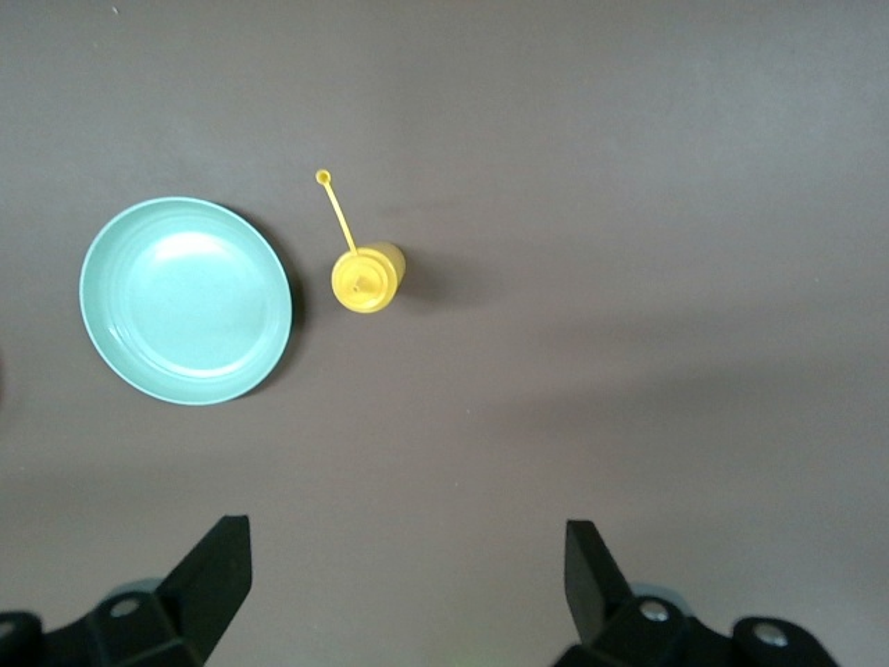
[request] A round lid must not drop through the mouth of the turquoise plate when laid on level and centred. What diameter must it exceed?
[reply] Approximately 18.7cm.
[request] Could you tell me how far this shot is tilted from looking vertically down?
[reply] Approximately 11°.
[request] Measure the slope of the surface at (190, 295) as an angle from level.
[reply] Approximately 1°.
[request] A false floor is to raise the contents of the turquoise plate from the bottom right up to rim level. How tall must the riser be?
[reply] Approximately 2.1cm.
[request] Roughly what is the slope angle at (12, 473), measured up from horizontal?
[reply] Approximately 0°.
